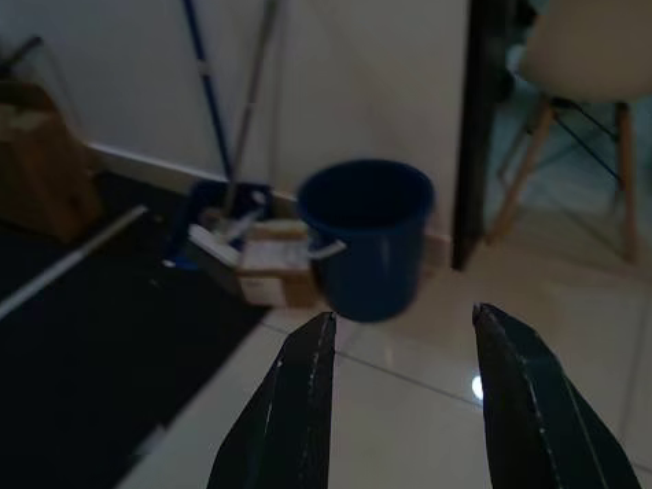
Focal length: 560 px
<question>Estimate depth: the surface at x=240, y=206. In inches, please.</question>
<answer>Its depth is about 58.6 inches.</answer>
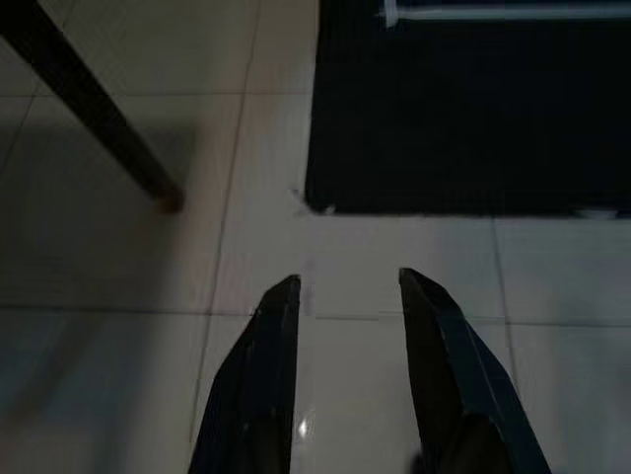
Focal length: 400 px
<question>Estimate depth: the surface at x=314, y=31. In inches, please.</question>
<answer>Its depth is about 40.1 inches.</answer>
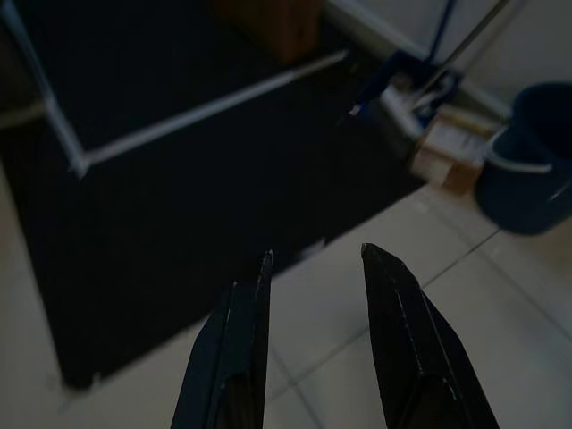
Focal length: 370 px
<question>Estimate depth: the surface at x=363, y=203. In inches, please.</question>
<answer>Its depth is about 37.5 inches.</answer>
